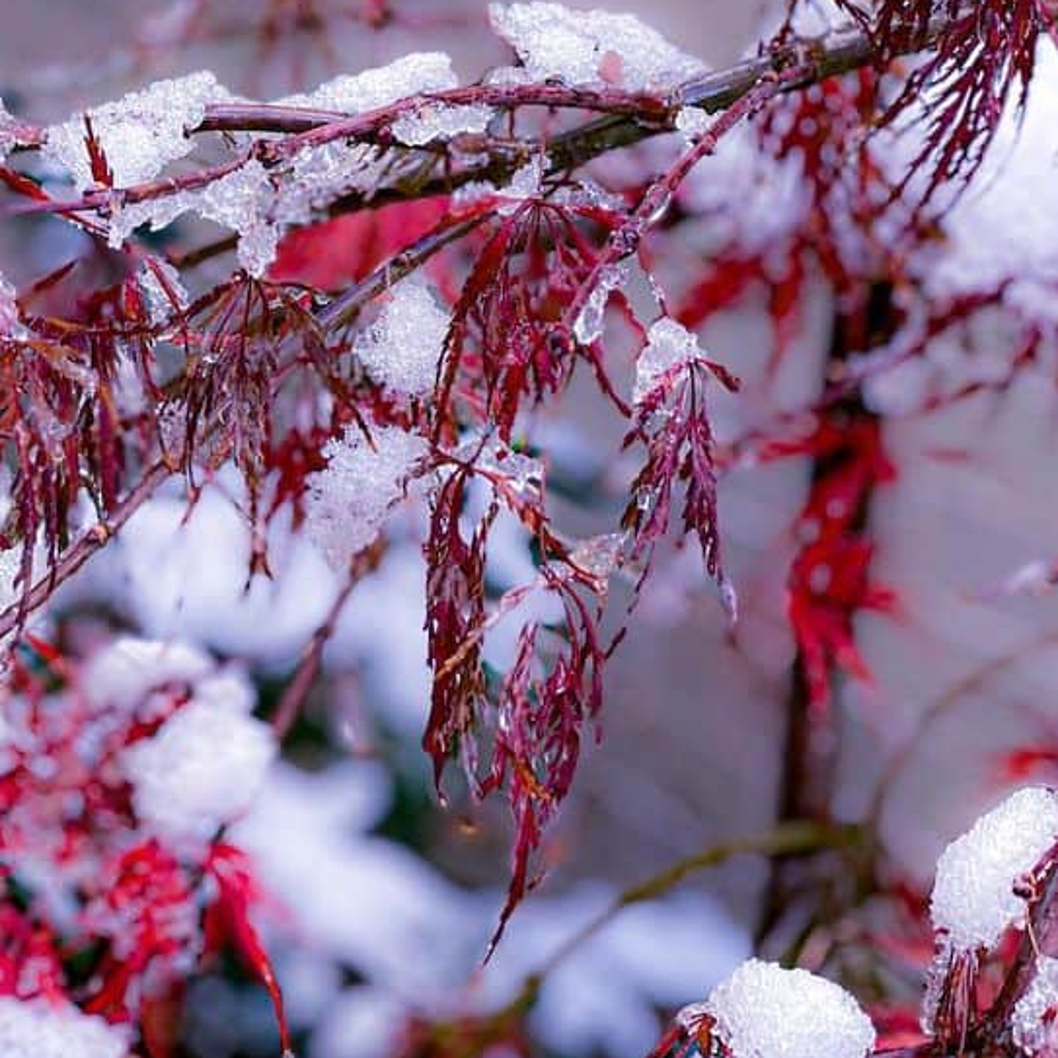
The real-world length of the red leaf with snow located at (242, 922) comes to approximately 5 centimeters.
